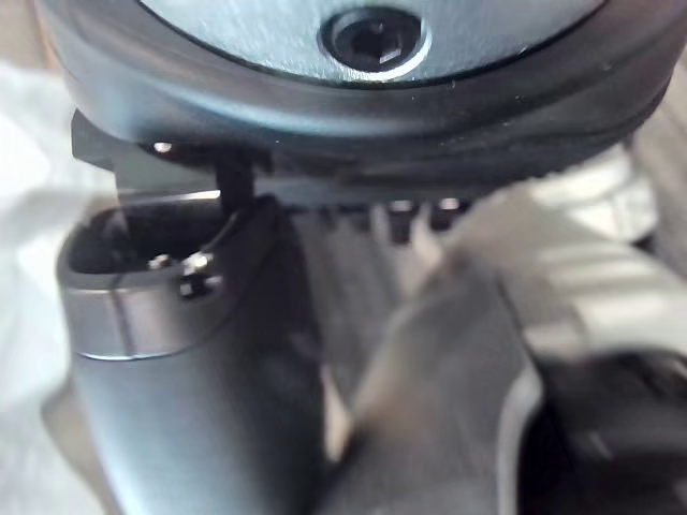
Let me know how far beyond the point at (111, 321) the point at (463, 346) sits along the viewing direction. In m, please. 0.044 m
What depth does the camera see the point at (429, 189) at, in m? 0.069 m
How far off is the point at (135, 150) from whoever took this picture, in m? 0.056 m
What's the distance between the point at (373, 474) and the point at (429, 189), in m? 0.061 m
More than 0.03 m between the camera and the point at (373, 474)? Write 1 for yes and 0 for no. 1
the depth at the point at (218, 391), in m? 0.054 m
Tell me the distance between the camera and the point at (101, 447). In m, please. 0.062 m
